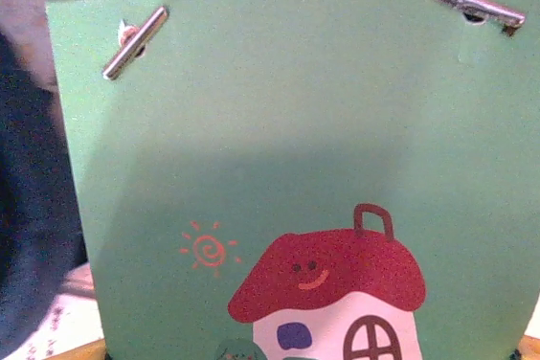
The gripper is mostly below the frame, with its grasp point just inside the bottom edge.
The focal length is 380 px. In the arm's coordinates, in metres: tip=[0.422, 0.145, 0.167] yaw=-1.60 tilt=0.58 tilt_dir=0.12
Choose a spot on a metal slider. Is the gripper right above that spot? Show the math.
Metal slider: pixel (133, 47)
Spot straight below the gripper: (312, 354)
Offset right in the image ≈ -0.024 m
Offset up in the image ≈ 0.057 m
Image right, in the arm's axes = (cos(yaw), sin(yaw)) = (cos(-1.60), sin(-1.60)) = (-0.029, -1.000)
Image up, in the arm's axes = (-sin(yaw), cos(yaw)) = (1.000, -0.029)
Move = offset right * image right + offset up * image up = -0.024 * (-0.029, -1.000) + 0.057 * (1.000, -0.029) = (0.058, 0.022) m
Goal = tip + move = (0.422, 0.145) + (0.058, 0.022) = (0.480, 0.167) m
Distance to move = sqrt(0.058^2 + 0.022^2) = 0.062 m
Lined up (within 0.02 m)? 0.062 >= 0.02, so no
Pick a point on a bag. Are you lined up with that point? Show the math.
Bag: pixel (314, 167)
Spot straight below the gripper: (312, 354)
Offset right in the image ≈ 0.004 m
Offset up in the image ≈ 0.038 m
Image right, in the arm's axes = (cos(yaw), sin(yaw)) = (cos(-1.60), sin(-1.60)) = (-0.029, -1.000)
Image up, in the arm's axes = (-sin(yaw), cos(yaw)) = (1.000, -0.029)
Move = offset right * image right + offset up * image up = 0.004 * (-0.029, -1.000) + 0.038 * (1.000, -0.029) = (0.038, -0.005) m
Goal = tip + move = (0.422, 0.145) + (0.038, -0.005) = (0.460, 0.140) m
Distance to move = sqrt(0.038^2 + (-0.005)^2) = 0.038 m
Lined up (within 0.02 m)? 0.038 >= 0.02, so no
